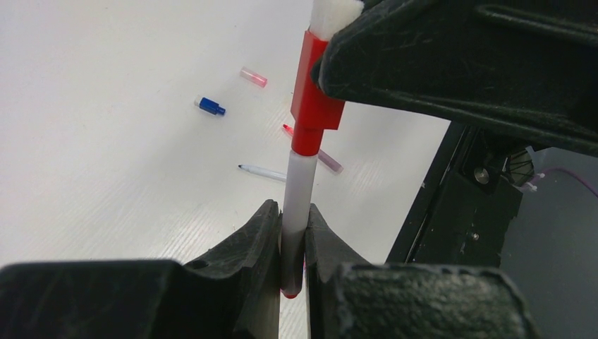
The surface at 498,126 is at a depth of 8 centimeters.
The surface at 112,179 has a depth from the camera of 35 centimeters.
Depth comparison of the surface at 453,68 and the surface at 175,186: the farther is the surface at 175,186.
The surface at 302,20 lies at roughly 51 centimeters from the camera.
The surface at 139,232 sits 34 centimeters from the camera.
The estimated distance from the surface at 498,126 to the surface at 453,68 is 2 centimeters.
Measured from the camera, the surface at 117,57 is 40 centimeters away.
